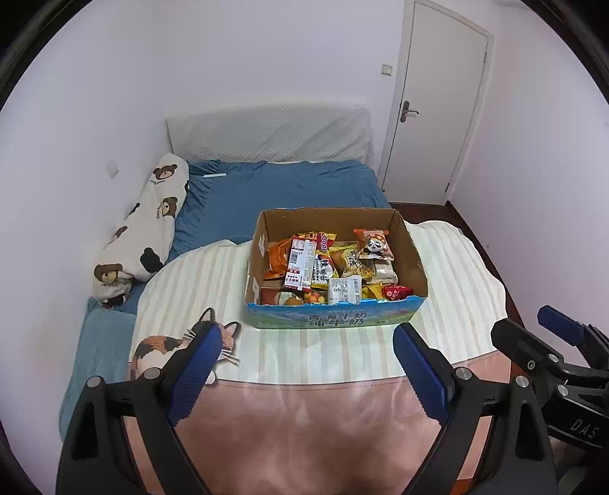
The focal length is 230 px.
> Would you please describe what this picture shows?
It shows a small white-walled bedroom with an open cardboard box of colourful packets on a bed, and black robot gripper arms with blue pads in the foreground.
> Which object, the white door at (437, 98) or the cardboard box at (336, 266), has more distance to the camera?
the white door
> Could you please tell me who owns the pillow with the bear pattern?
I'm afraid the photo can't tell me who owns it.
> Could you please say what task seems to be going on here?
The gripper arms seem to be getting ready to handle the packets in the box, though nothing is being held yet.
